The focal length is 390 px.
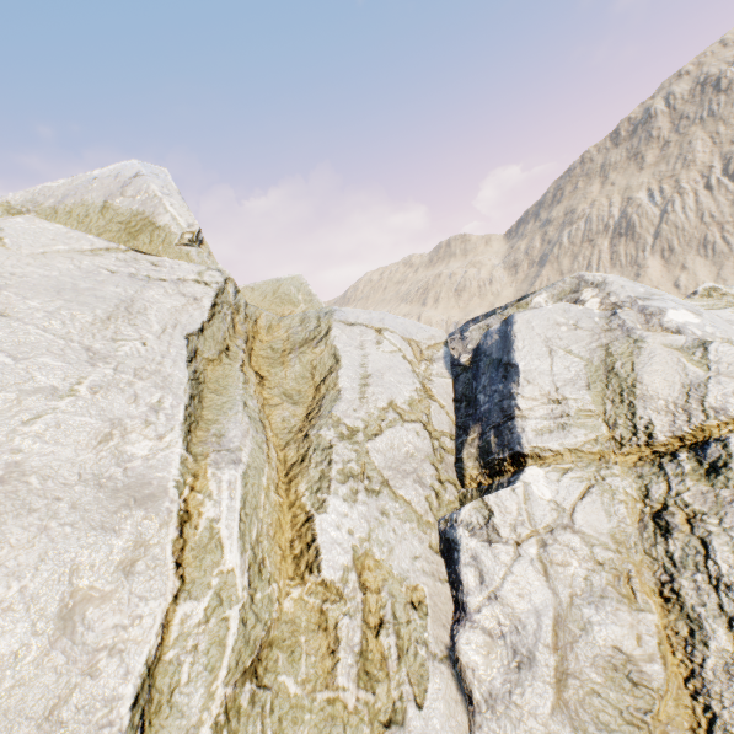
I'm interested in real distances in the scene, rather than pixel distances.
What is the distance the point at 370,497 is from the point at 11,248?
20.1ft

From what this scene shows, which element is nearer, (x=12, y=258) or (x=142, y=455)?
(x=142, y=455)

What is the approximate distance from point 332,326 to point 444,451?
3369 millimetres

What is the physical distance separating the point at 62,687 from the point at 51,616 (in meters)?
0.50

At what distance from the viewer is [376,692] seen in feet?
13.3

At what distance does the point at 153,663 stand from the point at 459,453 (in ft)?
17.6

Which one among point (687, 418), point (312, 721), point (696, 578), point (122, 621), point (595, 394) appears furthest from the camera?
point (595, 394)

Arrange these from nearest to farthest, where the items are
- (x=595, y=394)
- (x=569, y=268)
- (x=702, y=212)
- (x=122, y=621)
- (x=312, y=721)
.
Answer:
(x=122, y=621) → (x=312, y=721) → (x=595, y=394) → (x=702, y=212) → (x=569, y=268)

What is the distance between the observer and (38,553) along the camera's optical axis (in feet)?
11.0

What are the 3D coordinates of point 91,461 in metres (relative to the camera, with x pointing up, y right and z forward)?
(-0.96, -2.78, 4.07)

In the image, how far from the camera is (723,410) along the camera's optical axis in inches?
200

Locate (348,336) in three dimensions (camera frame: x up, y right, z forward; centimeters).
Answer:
(64, -37, 819)

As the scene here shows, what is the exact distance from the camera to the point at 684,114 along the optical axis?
219 feet

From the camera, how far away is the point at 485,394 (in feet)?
24.7

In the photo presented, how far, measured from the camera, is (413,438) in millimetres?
7063

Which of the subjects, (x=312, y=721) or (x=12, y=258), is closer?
(x=312, y=721)

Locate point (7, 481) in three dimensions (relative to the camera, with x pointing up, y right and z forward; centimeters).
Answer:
(-102, -320, 361)

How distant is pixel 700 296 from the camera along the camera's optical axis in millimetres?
19095

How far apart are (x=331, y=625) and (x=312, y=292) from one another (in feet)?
37.6

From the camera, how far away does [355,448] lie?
6268 millimetres

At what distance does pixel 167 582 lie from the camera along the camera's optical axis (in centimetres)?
372

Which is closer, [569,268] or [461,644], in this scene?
[461,644]

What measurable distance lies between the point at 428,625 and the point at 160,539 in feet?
10.7
